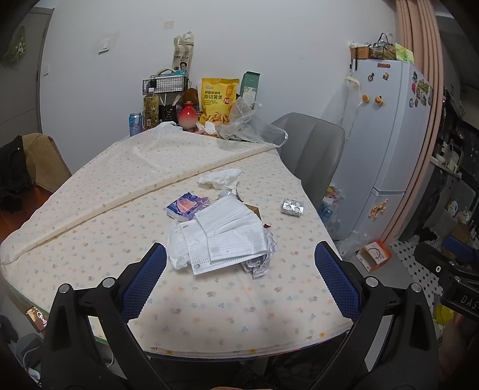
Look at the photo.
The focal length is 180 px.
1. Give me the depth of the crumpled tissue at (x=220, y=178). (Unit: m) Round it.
0.40 m.
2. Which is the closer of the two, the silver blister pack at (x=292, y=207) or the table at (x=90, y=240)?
The table.
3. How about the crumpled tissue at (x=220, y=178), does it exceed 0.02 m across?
Yep.
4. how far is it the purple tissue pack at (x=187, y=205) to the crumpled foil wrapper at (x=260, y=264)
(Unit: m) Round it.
0.17 m.
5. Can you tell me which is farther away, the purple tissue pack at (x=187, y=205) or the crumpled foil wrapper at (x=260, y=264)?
The purple tissue pack.
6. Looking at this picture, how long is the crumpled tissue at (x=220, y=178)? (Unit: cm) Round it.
9 cm.
